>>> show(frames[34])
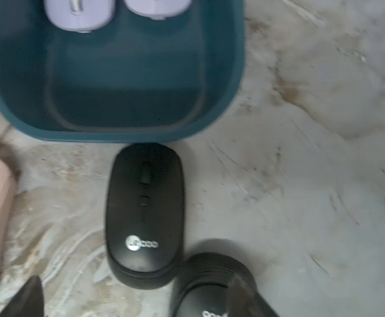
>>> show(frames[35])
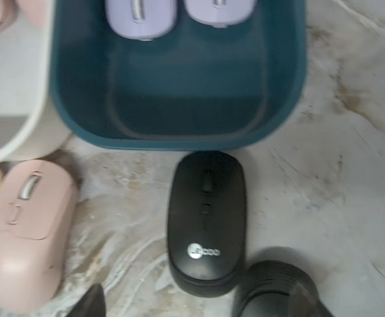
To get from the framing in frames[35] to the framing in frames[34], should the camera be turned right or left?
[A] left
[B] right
[B] right
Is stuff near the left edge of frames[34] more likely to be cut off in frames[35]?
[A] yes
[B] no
[B] no
